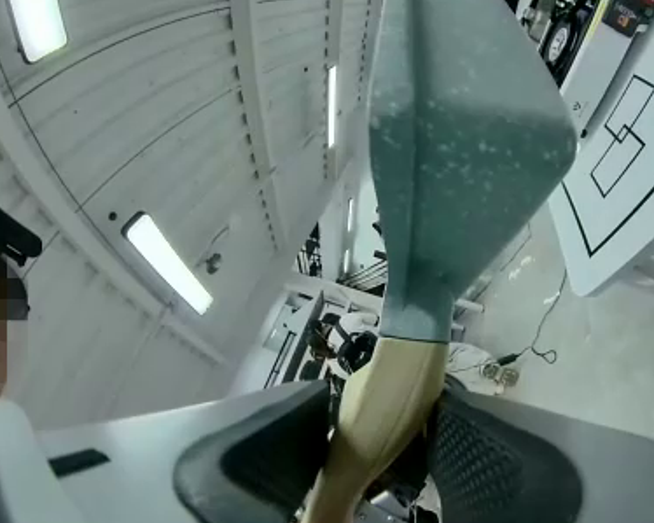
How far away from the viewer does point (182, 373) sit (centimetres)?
285.5 cm
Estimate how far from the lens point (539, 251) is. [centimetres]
161.0 cm
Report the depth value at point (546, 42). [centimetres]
33.3 cm
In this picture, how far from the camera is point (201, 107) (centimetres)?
209.6 cm
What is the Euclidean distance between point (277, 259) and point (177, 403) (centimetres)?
255.8 cm
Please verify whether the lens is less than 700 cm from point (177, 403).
Yes
